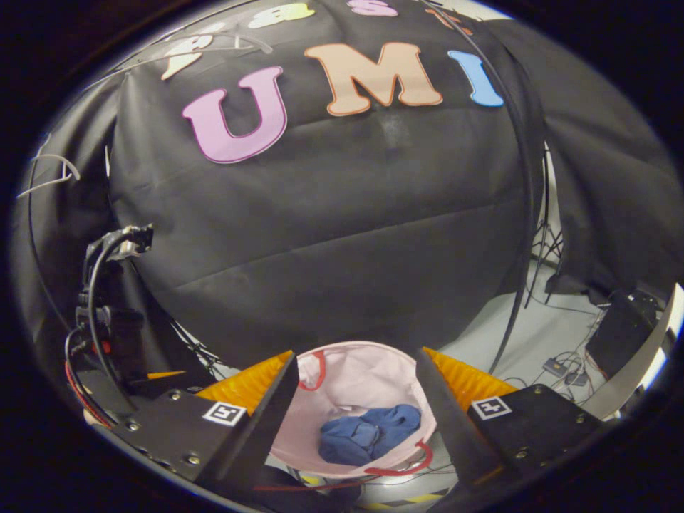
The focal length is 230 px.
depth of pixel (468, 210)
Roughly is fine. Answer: 612mm
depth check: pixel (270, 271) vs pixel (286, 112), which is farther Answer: pixel (270, 271)
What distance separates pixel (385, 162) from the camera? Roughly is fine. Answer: 549mm
